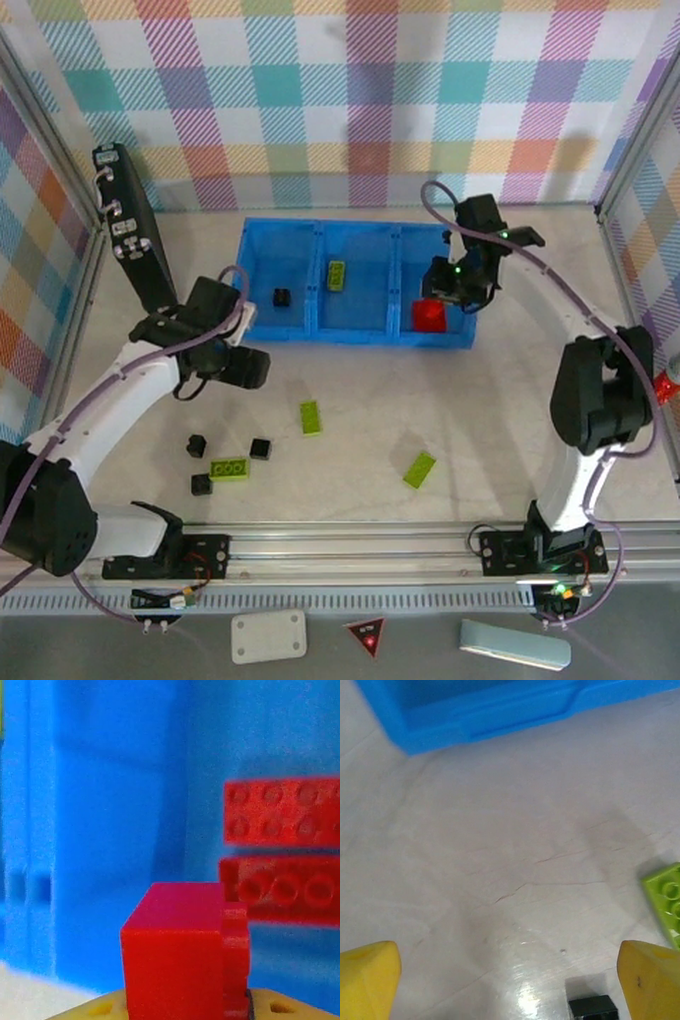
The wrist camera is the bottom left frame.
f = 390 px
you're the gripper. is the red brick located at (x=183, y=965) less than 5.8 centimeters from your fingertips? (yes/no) yes
